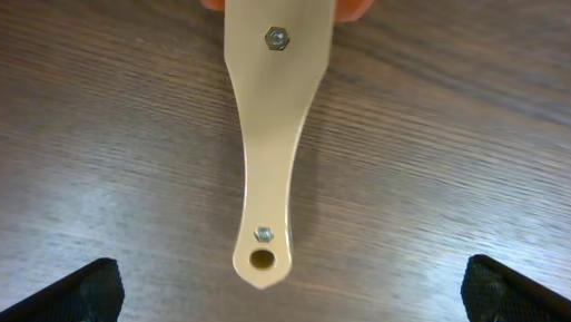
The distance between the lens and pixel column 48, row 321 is 7.0 centimetres.
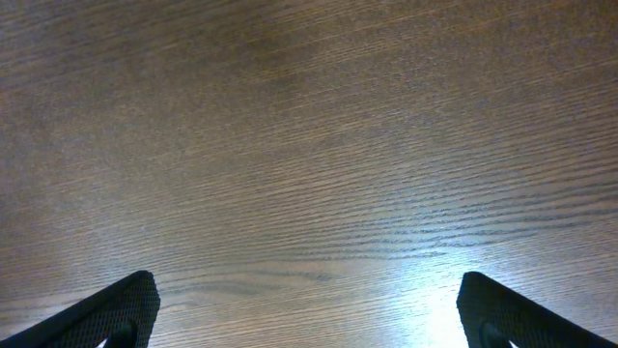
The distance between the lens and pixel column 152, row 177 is 20.7 centimetres.
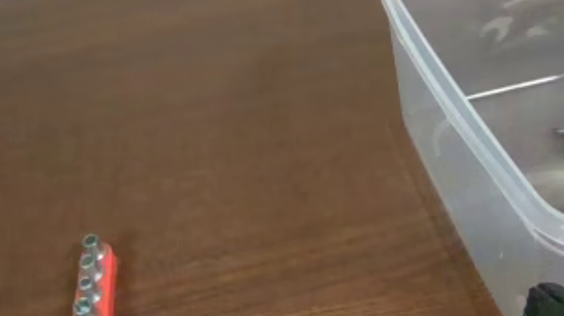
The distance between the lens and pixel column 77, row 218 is 33.8 centimetres.
